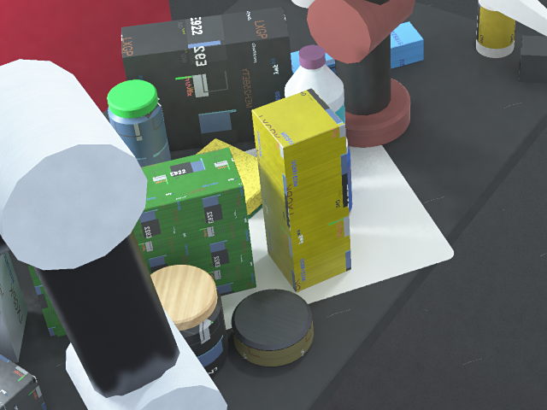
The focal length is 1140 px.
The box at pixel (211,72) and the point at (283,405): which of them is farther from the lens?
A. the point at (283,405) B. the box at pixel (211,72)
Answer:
B
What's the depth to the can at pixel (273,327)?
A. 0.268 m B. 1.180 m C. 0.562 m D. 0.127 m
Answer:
B
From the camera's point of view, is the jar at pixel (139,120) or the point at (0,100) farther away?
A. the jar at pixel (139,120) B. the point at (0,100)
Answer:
A
